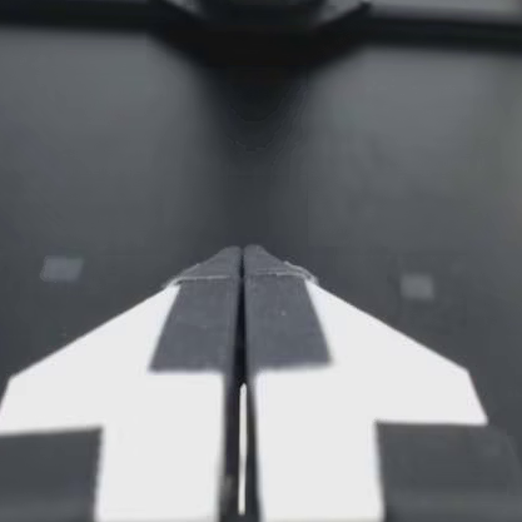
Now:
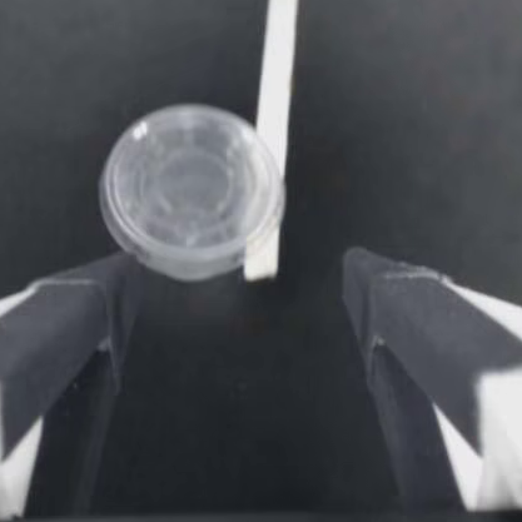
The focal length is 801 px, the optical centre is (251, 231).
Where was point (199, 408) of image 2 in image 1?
out of view
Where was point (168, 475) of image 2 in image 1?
out of view
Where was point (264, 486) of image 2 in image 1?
out of view
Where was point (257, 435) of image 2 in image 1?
out of view
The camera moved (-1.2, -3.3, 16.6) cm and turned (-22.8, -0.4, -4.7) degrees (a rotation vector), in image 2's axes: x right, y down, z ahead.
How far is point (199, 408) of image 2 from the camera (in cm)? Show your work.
Same point in image 1: out of view, so can't triangulate
Depth by eye ≈ 20.4 cm
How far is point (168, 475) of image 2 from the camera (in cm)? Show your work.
Same point in image 1: out of view, so can't triangulate
Depth by eye ≈ 19.7 cm
